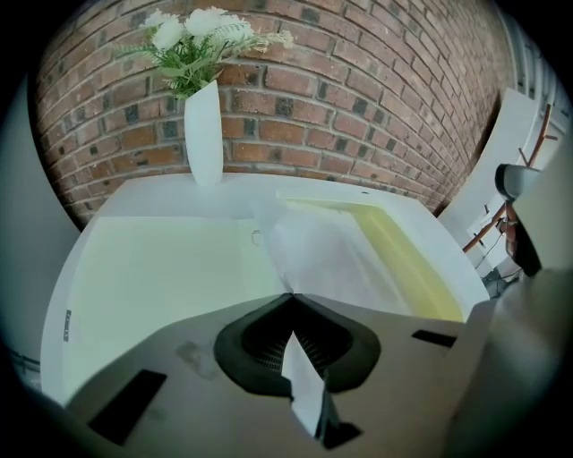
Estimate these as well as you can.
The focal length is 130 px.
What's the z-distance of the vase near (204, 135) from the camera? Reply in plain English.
7.4 in or so.

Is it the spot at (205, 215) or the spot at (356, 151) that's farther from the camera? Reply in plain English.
That would be the spot at (356, 151).

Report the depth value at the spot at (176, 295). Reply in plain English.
About 4.5 in.

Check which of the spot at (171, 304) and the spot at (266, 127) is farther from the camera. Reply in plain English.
The spot at (266, 127) is more distant.

